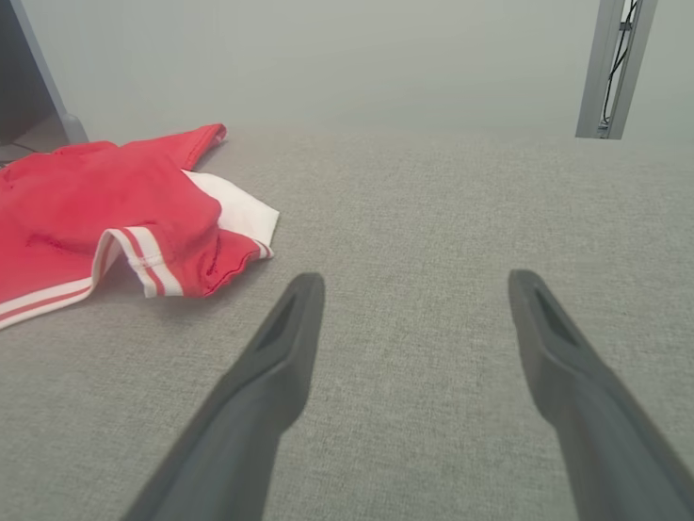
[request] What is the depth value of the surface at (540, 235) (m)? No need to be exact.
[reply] Around 0.27 meters.
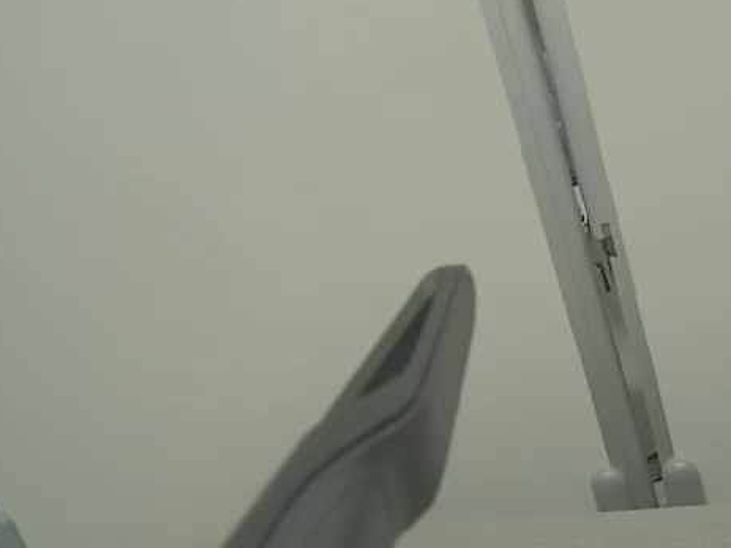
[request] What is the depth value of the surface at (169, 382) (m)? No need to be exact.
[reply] Around 1.10 meters.
